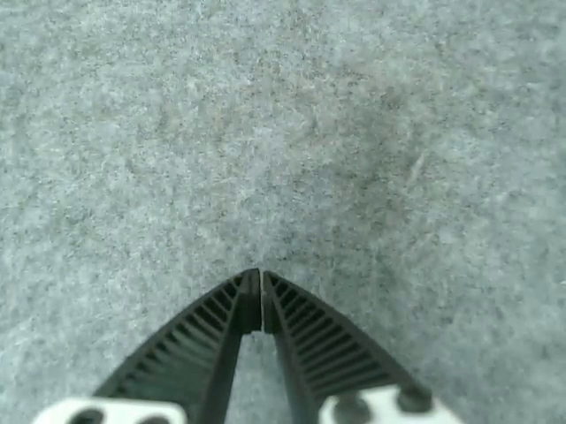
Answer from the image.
Is the camera closer to point <26, 320> than to point <125, 395>? Yes or no? -> No.
Is the camera closer to point <554, 329> than to point <271, 306>? Yes or no? -> No.
Give the 3D distance separating point <259, 246> and point <271, 306>. Report lengths in mm. -> 43 mm.
